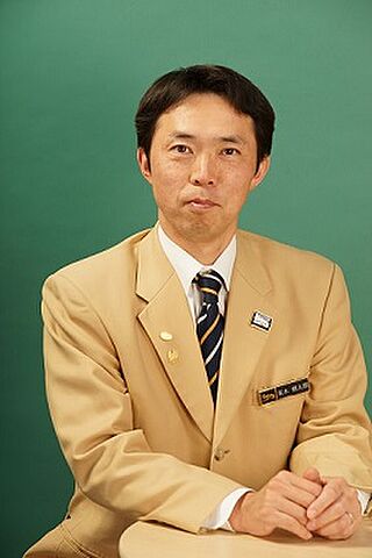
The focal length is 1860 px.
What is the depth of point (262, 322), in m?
2.449
